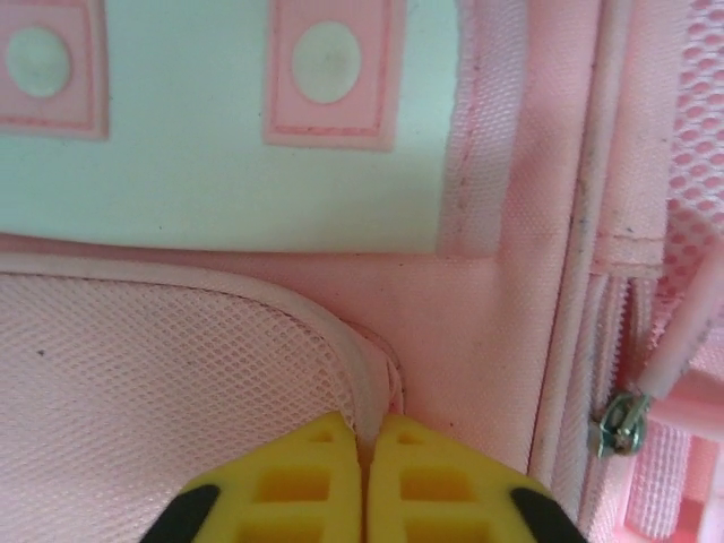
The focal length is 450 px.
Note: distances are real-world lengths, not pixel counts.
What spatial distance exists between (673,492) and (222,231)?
0.11 m

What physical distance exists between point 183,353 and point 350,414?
0.118 feet

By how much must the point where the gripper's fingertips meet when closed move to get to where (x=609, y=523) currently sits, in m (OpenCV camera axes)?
(0.055, 0.023, 0.007)

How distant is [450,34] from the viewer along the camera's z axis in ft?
0.25

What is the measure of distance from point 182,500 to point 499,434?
0.197 feet

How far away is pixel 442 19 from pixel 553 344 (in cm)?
6.3

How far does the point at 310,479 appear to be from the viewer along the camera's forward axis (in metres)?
0.07

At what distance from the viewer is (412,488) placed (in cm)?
7.1

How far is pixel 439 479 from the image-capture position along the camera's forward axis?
7.1 cm

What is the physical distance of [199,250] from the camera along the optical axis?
0.09 metres

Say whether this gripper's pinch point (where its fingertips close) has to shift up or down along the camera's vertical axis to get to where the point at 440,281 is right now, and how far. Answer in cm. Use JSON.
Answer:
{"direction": "up", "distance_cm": 3.3}

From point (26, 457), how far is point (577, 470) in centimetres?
11.7

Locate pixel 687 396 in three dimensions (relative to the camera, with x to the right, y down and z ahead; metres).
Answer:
(0.068, 0.025, 0.092)

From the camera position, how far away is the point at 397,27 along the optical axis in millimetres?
76

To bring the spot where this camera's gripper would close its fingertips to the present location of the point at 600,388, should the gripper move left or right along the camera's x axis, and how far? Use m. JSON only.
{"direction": "right", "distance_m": 0.048}

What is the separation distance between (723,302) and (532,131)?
0.05 meters

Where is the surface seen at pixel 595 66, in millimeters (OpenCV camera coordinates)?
(43, -38, 80)

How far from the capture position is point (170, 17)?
0.260ft

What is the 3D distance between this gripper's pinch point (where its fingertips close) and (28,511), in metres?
0.07

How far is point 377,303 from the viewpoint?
0.09m

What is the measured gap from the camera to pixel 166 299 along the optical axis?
0.09 metres

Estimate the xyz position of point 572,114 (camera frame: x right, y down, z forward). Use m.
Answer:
(0.039, -0.029, 0.081)
